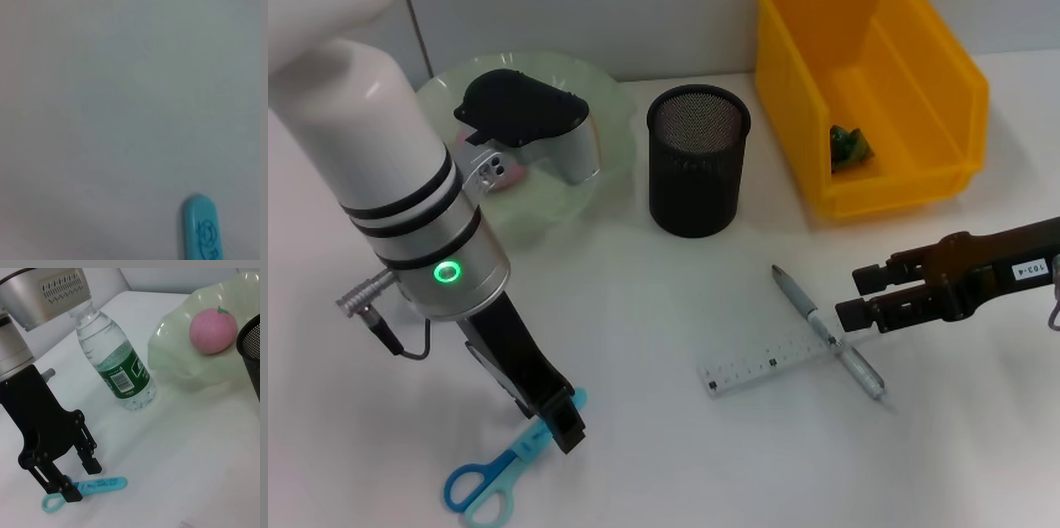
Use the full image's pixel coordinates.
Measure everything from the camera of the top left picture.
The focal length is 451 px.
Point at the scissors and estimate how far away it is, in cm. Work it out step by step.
Position in the image: (201, 229)
Edges: (182, 228), (219, 226)
Size in the image = √((219 - 182)² + (228 - 226)²) = 37 px
Actual size ≈ 1.6 cm
Depth = focal length · actual size / size in the image = 451 · 1.6 / 37 = 19.5 cm
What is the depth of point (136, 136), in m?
0.198
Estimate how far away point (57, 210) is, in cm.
18.7
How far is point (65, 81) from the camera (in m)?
0.192
